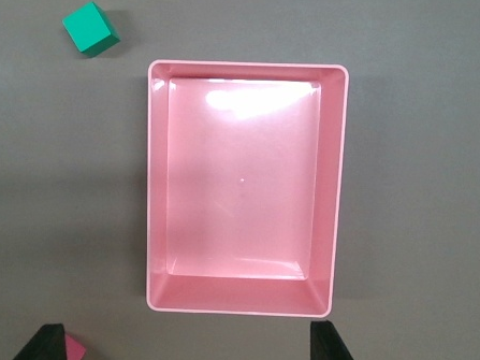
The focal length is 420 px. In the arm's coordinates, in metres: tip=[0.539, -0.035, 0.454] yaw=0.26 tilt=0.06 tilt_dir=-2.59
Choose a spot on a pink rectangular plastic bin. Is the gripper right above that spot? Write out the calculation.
Pink rectangular plastic bin: pixel (156, 186)
Spot straight below the gripper: (223, 175)
Offset right in the picture ≈ -0.090 m
Offset up in the picture ≈ -0.006 m
Picture right, in the arm's axes = (cos(yaw), sin(yaw)) = (cos(0.26), sin(0.26)) = (0.966, 0.257)
Picture up, in the arm's axes = (-sin(yaw), cos(yaw)) = (-0.257, 0.966)
Move = offset right · picture right + offset up · picture up = -0.090 · (0.966, 0.257) + (-0.006) · (-0.257, 0.966) = (-0.085, -0.029) m
Goal = tip + move = (0.539, -0.035) + (-0.085, -0.029) = (0.454, -0.064) m
Distance to move = √((-0.085)² + (-0.029)²) = 0.090 m
Lined up (within 0.02 m)? 0.090 ≥ 0.02, so no
